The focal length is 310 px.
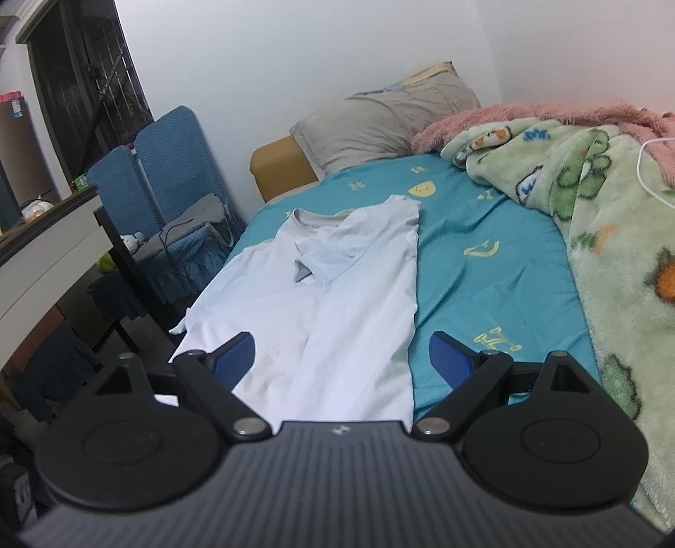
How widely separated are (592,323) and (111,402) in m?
0.37

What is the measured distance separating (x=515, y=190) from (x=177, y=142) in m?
1.35

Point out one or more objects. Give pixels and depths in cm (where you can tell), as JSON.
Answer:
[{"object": "grey pillow", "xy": [380, 122], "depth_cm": 101.0}, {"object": "green patterned blanket", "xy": [612, 236], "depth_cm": 25.8}, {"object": "desk", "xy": [47, 253]}, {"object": "pink fleece", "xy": [505, 118], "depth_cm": 62.1}]

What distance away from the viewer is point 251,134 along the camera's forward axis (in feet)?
4.02

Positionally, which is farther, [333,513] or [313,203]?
[313,203]

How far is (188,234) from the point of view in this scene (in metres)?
1.05

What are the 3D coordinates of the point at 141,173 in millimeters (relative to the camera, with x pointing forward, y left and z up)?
(1284, 1010, 461)

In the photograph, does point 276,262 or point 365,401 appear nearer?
point 365,401

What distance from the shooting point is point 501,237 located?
46.8 cm

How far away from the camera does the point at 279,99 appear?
1.14 metres

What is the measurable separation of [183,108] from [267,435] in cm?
150.7

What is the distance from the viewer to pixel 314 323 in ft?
1.29

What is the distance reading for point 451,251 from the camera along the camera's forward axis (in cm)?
47.0

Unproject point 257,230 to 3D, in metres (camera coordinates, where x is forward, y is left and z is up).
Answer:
(0.836, 0.235, 0.095)

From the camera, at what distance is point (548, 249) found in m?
0.40

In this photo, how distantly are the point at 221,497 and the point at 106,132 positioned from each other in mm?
1924

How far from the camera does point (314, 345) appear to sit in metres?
0.36

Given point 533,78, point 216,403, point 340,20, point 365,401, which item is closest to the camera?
point 216,403
